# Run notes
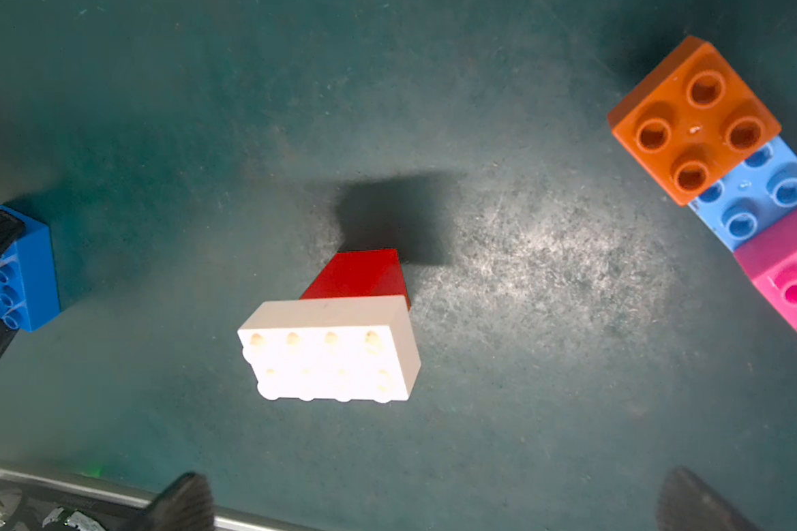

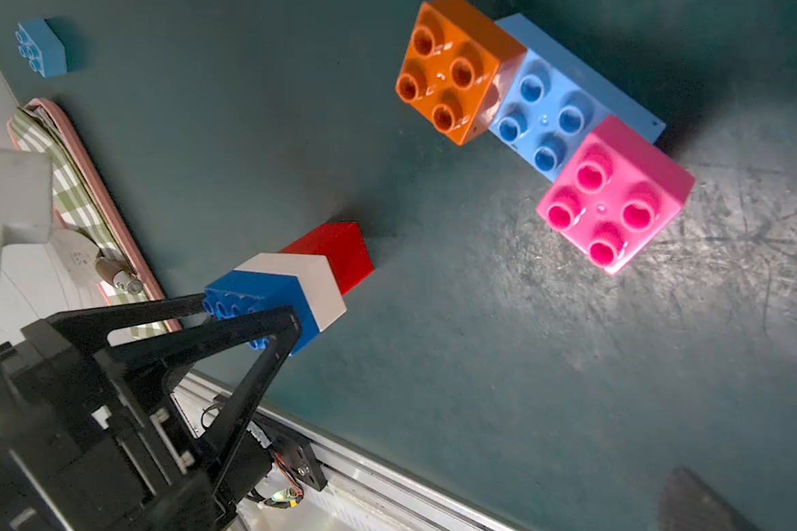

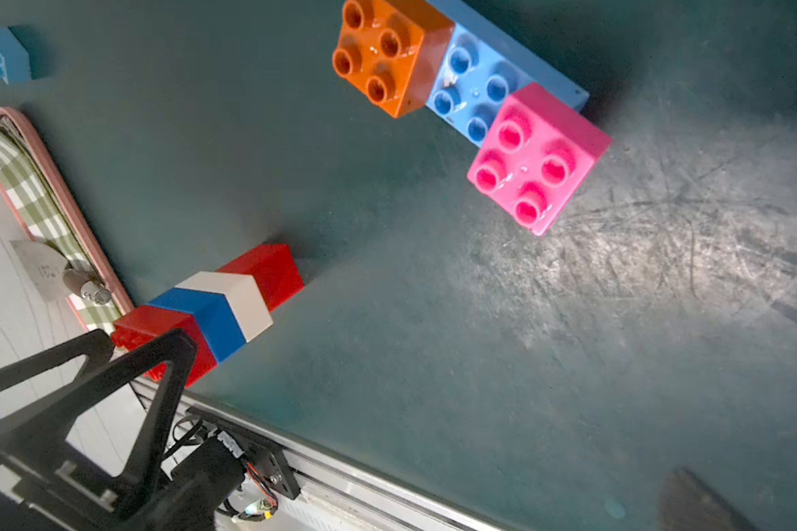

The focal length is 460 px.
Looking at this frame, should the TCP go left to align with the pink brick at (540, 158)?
nope

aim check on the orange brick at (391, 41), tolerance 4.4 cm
nope

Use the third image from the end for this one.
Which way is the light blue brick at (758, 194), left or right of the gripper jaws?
right

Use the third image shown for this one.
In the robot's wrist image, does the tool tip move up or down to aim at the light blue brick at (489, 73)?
up

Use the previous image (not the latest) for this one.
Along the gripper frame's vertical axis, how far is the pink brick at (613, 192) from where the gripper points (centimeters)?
4.0 cm up

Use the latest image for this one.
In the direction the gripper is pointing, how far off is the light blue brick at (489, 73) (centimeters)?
10.5 cm

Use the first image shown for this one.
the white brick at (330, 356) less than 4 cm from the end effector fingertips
nope

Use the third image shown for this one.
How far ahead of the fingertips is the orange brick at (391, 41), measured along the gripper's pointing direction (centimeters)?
10.2 cm

